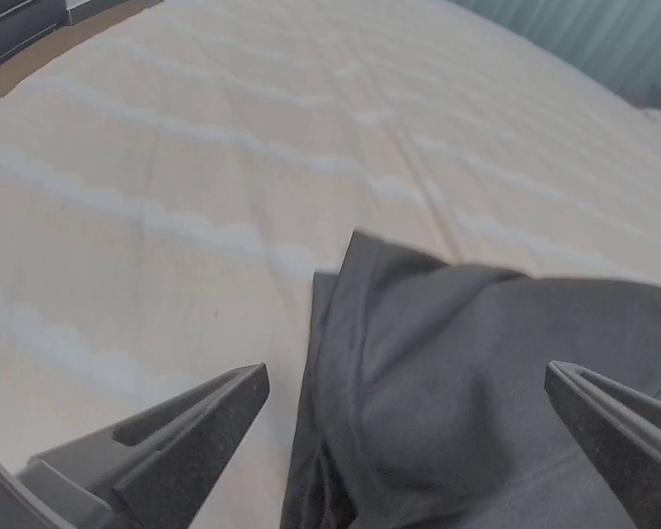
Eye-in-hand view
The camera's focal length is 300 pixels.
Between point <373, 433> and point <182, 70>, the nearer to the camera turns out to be point <373, 433>.
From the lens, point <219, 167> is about 7 in away.
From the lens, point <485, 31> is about 25 in away.
